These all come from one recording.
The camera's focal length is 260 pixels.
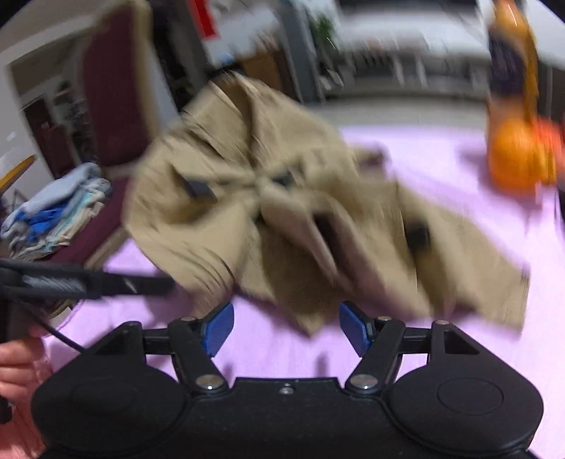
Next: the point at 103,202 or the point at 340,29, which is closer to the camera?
point at 103,202
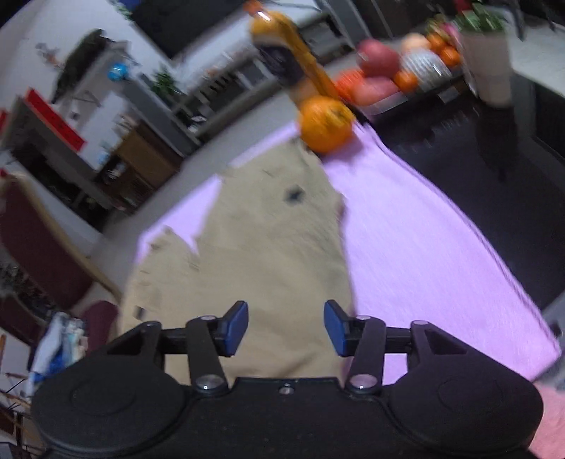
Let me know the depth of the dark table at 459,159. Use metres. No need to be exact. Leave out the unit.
0.3
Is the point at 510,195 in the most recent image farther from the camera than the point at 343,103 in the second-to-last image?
Nope.
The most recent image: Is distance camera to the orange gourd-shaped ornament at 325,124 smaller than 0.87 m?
Yep.
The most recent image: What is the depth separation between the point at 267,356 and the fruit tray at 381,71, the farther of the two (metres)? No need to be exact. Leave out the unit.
0.1
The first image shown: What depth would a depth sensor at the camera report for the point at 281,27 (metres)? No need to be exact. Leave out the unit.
1.7
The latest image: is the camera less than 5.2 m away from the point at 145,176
Yep.
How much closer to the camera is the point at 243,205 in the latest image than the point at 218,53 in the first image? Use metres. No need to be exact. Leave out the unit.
1.7
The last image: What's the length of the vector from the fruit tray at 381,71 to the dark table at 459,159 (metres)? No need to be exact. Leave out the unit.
0.2
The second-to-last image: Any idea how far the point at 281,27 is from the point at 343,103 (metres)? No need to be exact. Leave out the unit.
0.9
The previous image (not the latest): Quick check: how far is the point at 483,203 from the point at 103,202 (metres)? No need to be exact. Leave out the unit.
0.7
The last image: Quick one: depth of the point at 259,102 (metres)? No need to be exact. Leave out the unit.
2.1
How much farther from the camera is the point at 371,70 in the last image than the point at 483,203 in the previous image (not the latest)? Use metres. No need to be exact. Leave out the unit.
0.1
